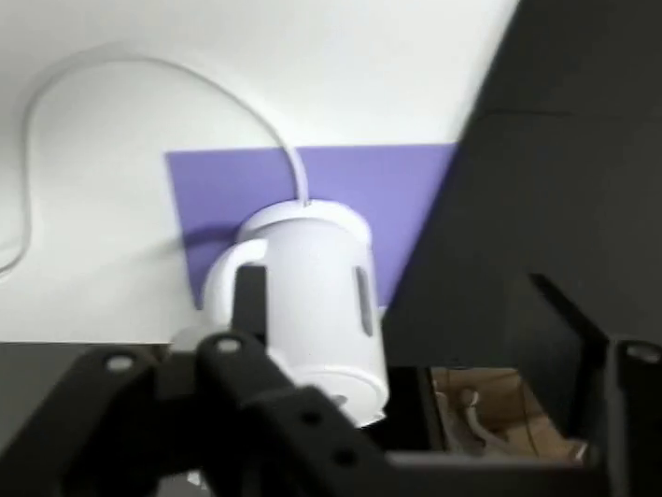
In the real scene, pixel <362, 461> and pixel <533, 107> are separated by 54.2 cm, point to point.
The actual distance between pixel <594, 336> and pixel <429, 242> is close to 58.9 cm.
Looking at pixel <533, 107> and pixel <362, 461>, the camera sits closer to pixel <362, 461>.
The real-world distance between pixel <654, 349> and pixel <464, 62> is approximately 44.1 cm.
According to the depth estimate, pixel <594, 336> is 13.8 cm from the camera.
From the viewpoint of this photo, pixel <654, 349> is 13.0 cm away.
